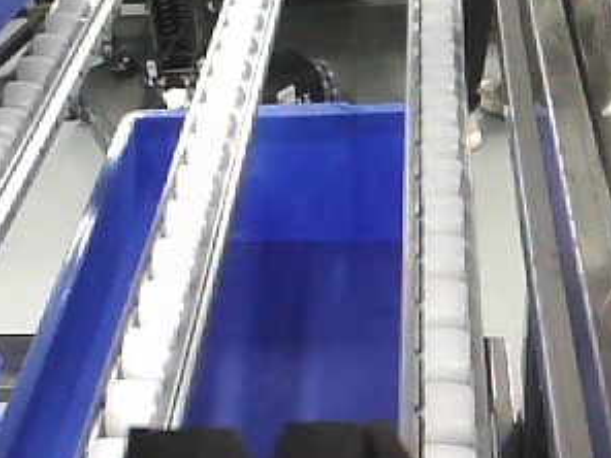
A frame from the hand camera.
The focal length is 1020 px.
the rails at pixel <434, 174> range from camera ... 62.0 centimeters.
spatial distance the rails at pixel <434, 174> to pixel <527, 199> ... 6.9 centimeters.
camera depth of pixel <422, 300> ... 53.4 centimeters.
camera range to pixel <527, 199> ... 56.9 centimeters.
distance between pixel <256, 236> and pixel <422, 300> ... 56.4 centimeters.
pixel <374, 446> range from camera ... 11.0 centimeters.
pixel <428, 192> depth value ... 60.4 centimeters.
